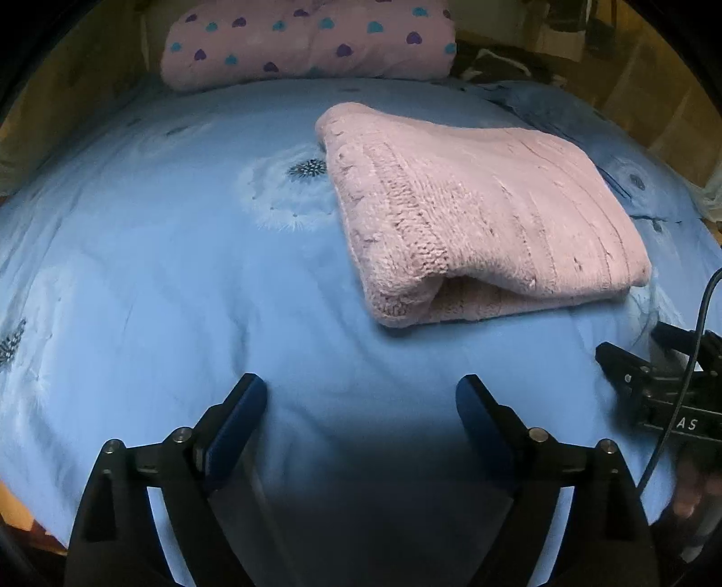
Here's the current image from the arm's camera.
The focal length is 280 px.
1. distance camera the point at [154, 458]
In millimetres, please. A rough figure will do. Return JSON.
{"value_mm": 54}
2. What is the depth value of the point at [536, 147] in millimetres? A rough figure will do. Return JSON.
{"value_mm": 182}
3. ok so the point at [396, 81] and the point at [298, 382], which one is further away from the camera in this shot
Return JSON.
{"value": "point at [396, 81]"}
4. How much is the distance from the point at [536, 147] to the point at [298, 382] in millimetres? A rough figure will do. Return JSON.
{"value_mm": 260}
5. Range to the point at [420, 405] in millimetres? A rough figure will do. Return JSON.
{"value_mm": 108}
6. Work out how far the point at [396, 81] is from the point at [420, 405]. In millimetres, please. A rough figure will do. Return JSON.
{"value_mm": 779}
